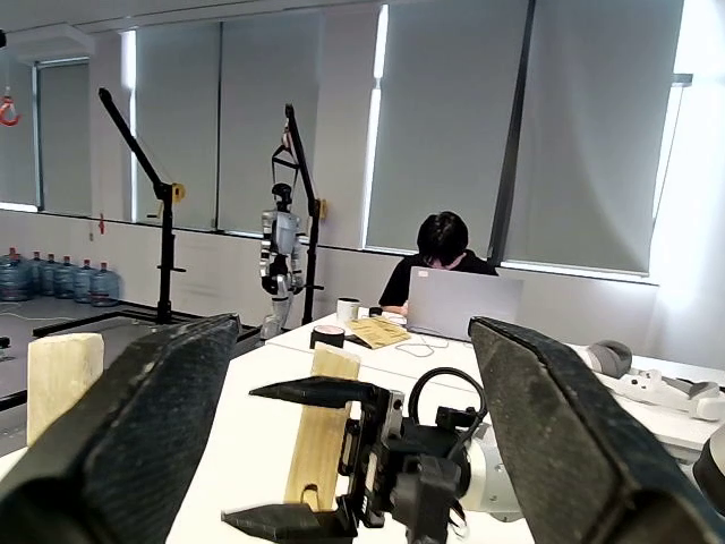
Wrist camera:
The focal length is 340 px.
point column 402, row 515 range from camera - 19.5 cm
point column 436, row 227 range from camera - 120.3 cm
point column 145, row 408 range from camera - 5.8 cm
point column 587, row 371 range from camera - 6.5 cm
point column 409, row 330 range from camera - 110.1 cm
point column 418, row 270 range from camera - 105.4 cm
